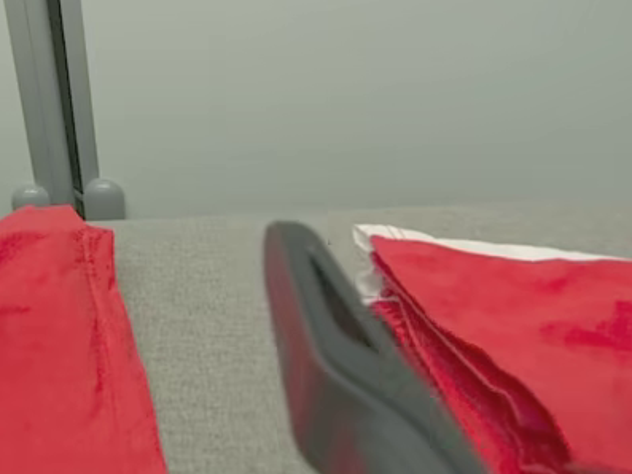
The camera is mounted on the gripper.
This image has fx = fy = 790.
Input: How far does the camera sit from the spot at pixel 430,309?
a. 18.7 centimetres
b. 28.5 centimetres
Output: b
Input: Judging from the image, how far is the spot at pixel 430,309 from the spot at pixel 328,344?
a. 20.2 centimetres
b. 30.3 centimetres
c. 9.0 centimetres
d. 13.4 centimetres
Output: a
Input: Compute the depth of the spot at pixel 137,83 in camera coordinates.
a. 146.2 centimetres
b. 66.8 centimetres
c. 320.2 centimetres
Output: b
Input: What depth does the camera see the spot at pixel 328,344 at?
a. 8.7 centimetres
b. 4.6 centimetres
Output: a
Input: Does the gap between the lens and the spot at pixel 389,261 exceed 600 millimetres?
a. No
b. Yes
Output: a
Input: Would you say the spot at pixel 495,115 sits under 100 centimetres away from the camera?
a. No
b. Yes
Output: b
